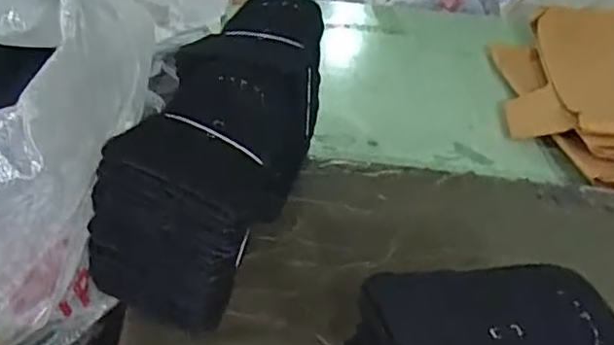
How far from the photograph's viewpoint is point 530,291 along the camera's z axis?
42.6cm

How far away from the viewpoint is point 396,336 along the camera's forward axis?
38.8 centimetres

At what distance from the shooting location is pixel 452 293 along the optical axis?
16.40 inches

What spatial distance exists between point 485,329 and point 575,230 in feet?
0.949

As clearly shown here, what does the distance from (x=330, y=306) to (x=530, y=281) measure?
0.544 feet

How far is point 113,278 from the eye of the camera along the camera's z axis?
46.8 centimetres

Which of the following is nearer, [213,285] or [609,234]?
[213,285]

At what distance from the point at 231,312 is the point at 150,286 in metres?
0.088

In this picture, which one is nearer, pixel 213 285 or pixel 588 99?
pixel 213 285

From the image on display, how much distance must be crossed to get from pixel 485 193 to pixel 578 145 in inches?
7.11

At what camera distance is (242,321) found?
520 millimetres

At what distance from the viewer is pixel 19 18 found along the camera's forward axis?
550mm

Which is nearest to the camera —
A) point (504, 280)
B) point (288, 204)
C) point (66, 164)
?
point (66, 164)

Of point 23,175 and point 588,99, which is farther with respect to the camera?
point 588,99

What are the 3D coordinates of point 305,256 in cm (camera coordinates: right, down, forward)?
(-0.4, 7.5, 57.5)

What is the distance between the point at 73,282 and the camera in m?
0.468

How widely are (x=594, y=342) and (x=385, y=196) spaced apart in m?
0.264

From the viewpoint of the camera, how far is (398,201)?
0.641 meters

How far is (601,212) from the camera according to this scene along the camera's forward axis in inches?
26.33

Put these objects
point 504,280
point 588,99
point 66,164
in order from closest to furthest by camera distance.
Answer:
point 66,164 → point 504,280 → point 588,99

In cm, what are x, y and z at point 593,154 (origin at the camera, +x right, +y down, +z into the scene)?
(31.3, -2.1, 75.7)

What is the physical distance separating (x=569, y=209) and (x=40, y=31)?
0.542 m

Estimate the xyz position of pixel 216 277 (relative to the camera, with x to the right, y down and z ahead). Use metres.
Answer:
(-0.065, 0.075, 0.442)
